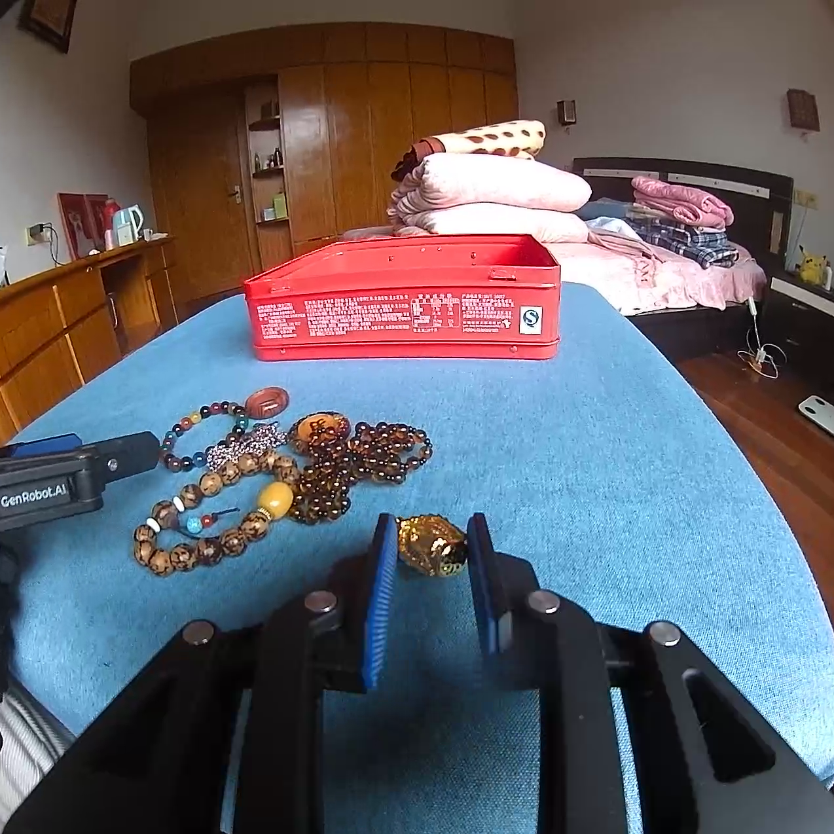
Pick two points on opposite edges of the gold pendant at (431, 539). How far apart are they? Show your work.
Physical span ≈ 2.0 cm
Opposite edges: (431, 514), (432, 576)
Apparent span = √((432 − 431)² + (576 − 514)²) = 62 px
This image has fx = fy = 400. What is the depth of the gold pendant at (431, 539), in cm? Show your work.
Distance from the camera = focal length × physical span ÷ apparent span = 400 × 2.0 ÷ 62 = 12.9 cm
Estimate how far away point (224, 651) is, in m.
0.064
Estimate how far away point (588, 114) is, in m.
2.368
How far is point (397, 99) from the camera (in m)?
2.687
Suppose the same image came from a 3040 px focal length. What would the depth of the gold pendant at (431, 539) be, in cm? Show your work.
Distance from the camera = focal length × physical span ÷ apparent span = 3040 × 2.0 ÷ 62 = 98.1 cm
